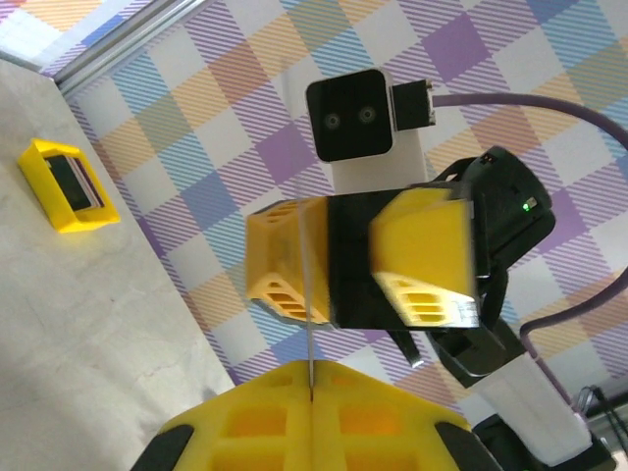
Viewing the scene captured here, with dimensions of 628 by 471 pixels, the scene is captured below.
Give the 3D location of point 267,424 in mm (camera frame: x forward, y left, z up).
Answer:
(72, 8, -35)

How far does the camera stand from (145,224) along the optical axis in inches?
30.28

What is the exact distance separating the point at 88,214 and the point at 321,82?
47.0 cm

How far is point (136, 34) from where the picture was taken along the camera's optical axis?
711mm

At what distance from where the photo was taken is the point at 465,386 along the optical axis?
0.972ft

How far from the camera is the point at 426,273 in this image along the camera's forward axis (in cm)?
11.4

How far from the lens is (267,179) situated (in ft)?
2.408

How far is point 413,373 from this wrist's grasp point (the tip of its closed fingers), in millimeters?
705

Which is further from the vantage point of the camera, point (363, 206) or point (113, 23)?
point (113, 23)

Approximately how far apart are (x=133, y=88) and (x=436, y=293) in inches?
31.54

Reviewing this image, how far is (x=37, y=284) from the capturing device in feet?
1.441

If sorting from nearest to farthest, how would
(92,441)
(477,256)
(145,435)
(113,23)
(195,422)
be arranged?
1. (195,422)
2. (477,256)
3. (92,441)
4. (145,435)
5. (113,23)

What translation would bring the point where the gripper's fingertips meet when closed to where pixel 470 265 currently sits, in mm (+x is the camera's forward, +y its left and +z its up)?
(26, -50, 26)

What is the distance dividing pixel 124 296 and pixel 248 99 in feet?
1.361

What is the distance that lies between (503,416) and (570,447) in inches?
3.58

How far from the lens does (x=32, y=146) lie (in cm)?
50.2

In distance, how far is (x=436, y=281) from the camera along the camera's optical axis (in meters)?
0.114

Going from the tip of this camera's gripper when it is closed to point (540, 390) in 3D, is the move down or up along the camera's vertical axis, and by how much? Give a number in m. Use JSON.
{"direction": "down", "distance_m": 0.097}

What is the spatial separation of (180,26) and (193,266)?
1.514 feet

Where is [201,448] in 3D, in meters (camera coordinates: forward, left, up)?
(0.057, 0.016, -0.032)

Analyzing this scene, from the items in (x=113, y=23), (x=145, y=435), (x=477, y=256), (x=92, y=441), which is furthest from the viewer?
(x=113, y=23)

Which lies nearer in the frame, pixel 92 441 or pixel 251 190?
pixel 92 441

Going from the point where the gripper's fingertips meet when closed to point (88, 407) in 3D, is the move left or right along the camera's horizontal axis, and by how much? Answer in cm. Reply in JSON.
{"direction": "left", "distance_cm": 24.1}

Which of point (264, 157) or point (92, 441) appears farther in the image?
point (264, 157)

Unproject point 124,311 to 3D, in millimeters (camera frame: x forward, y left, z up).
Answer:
(548, 264, -107)

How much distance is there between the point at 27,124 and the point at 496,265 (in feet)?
2.148

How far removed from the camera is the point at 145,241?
0.697m
